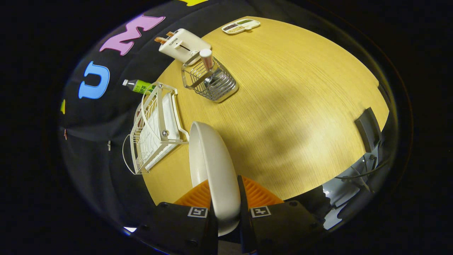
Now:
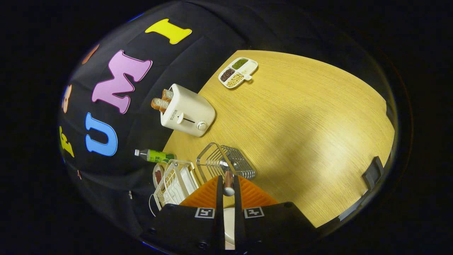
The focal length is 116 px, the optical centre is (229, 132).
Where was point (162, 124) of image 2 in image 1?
[160, 49]
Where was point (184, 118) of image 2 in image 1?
[182, 45]
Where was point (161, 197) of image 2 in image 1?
[137, 137]
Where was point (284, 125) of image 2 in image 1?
[270, 55]
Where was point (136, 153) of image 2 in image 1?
[124, 83]
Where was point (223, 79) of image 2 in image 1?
[225, 29]
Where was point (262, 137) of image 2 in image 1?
[248, 61]
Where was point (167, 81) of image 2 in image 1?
[173, 29]
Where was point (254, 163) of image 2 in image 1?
[236, 79]
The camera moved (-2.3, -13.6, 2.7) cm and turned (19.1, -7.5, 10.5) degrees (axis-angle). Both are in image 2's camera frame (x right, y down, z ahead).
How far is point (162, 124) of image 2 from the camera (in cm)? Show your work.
Match in image 1: (160, 49)
Lens distortion: too large to triangulate
Depth by eye ≈ 30.5 cm
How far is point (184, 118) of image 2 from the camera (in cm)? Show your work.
Match in image 1: (182, 45)
Lens distortion: too large to triangulate
Depth by eye ≈ 31.7 cm
